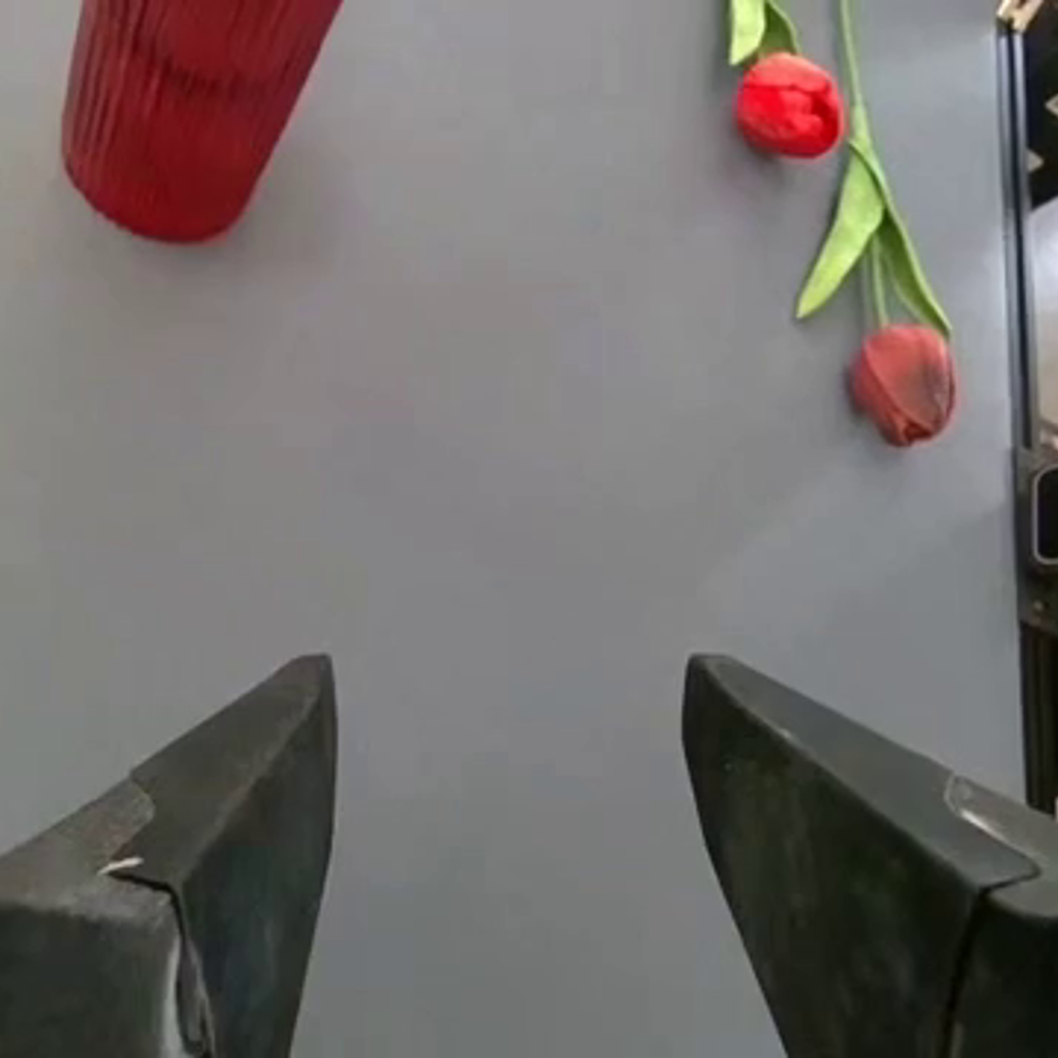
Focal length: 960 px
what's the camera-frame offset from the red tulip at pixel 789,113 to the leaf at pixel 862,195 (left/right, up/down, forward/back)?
Right 0.042 meters, down 0.020 meters, forward 0.031 meters.
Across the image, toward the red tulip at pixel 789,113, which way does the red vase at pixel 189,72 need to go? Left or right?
Right.
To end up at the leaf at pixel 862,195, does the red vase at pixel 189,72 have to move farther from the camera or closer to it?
Farther.
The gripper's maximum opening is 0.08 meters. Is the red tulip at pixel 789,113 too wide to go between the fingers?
No.
